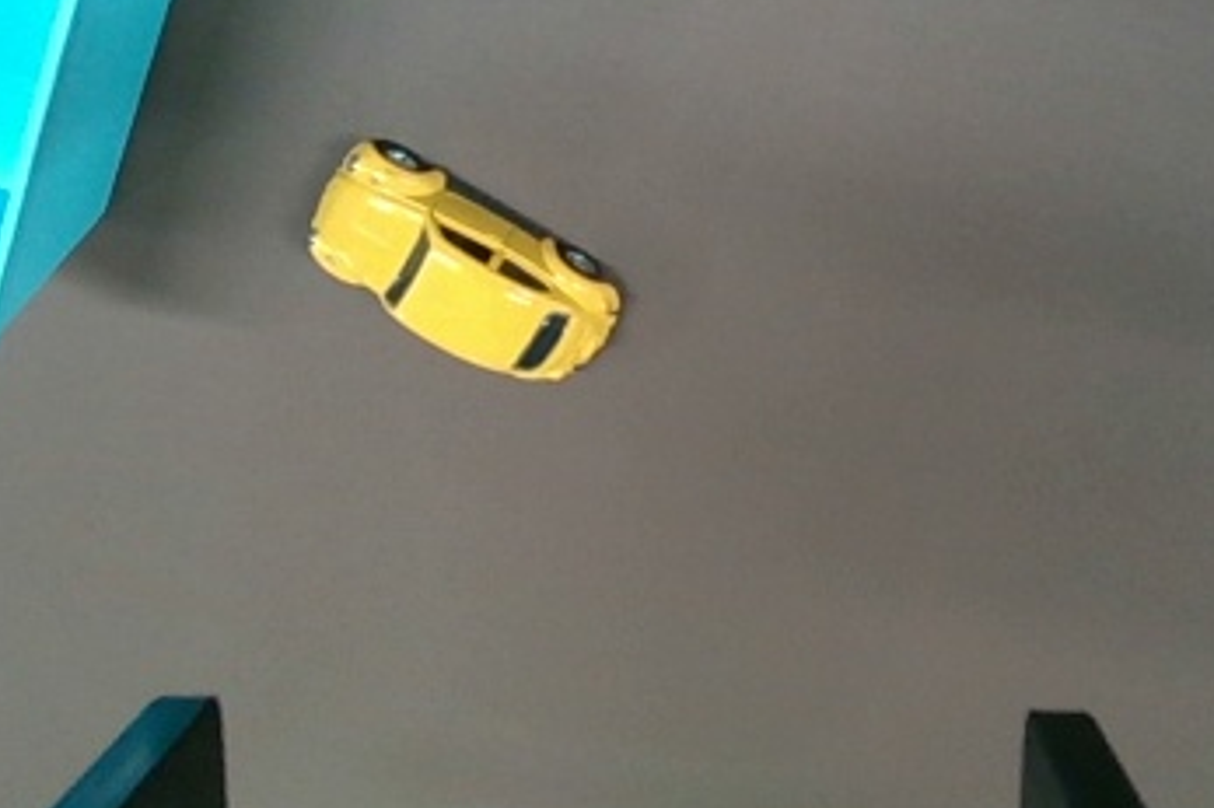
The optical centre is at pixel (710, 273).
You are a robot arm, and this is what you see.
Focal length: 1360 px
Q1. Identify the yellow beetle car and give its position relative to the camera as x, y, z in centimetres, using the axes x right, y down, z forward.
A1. (-7.0, 0.6, 44.1)

